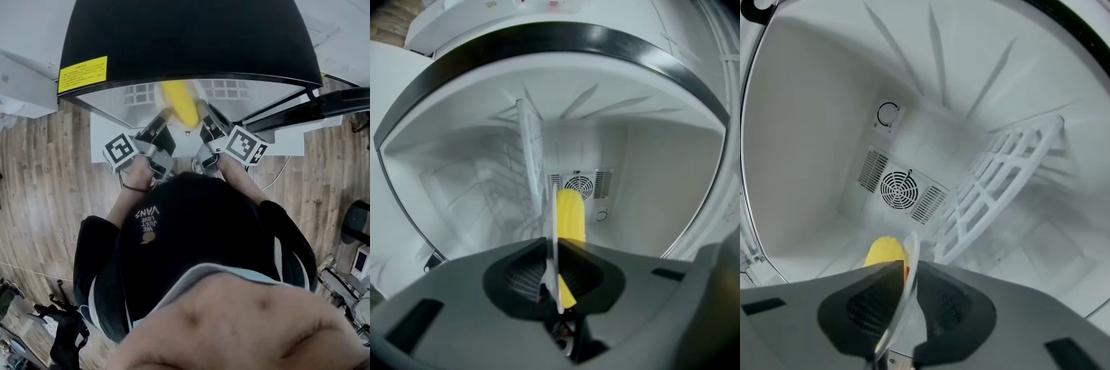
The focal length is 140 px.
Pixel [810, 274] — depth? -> 17.2 cm
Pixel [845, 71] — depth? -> 13.6 cm
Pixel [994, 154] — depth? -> 14.7 cm
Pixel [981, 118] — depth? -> 15.9 cm
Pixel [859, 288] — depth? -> 5.5 cm
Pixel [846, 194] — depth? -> 30.1 cm
